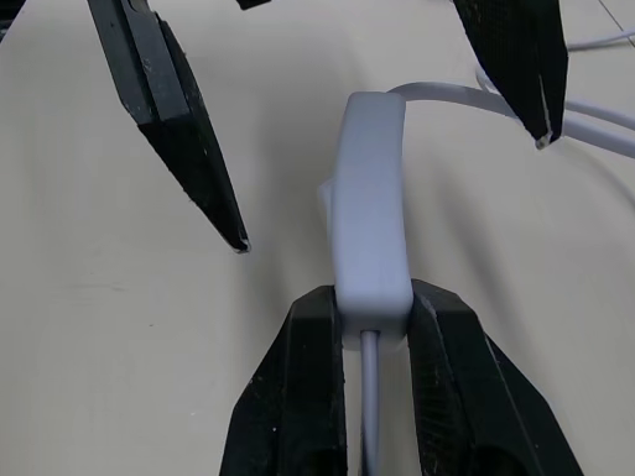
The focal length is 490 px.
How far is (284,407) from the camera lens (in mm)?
64

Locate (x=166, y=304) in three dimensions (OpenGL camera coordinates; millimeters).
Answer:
(-58, -26, -187)

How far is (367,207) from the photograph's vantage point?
94 millimetres

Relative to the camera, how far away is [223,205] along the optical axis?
103 mm

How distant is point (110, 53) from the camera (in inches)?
3.92

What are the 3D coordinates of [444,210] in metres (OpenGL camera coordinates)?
(0.058, 0.012, -0.223)

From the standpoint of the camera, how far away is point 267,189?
0.22 metres

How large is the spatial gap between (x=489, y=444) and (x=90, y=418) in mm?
144

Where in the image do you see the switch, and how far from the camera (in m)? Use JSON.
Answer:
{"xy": [374, 225], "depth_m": 0.092}

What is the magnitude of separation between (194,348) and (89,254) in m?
0.06

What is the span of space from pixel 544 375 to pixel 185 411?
0.428 ft

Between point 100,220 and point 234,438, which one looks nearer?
point 234,438

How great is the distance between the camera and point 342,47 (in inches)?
11.77

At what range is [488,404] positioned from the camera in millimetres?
63

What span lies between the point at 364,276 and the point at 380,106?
4.4cm

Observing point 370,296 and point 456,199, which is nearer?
point 370,296

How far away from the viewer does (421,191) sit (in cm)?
23.0

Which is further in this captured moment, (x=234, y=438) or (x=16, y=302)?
(x=16, y=302)
